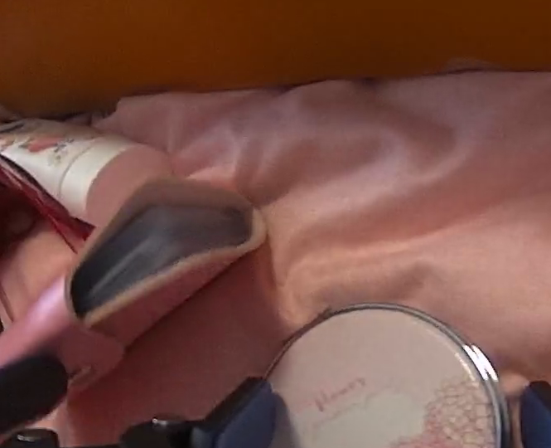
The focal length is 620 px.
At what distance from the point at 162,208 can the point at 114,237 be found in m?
0.014

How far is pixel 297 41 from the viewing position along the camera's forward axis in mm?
180

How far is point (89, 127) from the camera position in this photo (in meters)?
0.253

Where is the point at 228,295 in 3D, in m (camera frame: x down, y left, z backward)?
(0.021, 0.014, -0.180)

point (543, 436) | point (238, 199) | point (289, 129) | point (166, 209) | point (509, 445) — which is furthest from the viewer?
point (289, 129)

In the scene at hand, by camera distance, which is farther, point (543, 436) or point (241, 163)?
point (241, 163)

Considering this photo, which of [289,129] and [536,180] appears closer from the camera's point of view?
[536,180]

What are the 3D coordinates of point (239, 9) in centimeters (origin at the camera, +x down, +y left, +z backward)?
(-6.1, 1.2, -17.2)

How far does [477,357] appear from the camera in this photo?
14.1 centimetres

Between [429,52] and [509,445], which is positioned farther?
[429,52]

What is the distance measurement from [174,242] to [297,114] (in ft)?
0.221

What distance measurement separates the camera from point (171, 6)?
0.178 metres

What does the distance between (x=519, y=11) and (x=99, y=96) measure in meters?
0.172

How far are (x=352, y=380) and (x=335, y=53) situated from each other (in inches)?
3.72

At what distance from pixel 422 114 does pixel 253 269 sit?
0.216ft

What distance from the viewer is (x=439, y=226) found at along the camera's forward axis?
16.1cm

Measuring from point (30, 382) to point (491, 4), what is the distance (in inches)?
5.53

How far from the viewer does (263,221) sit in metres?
0.178

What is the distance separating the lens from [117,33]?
199 millimetres

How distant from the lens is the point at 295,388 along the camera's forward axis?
16.0 centimetres

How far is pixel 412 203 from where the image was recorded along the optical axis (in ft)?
0.537

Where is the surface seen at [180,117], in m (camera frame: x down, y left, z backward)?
(-0.038, 0.035, -0.223)

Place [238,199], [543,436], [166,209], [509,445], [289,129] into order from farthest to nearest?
[289,129], [238,199], [166,209], [509,445], [543,436]
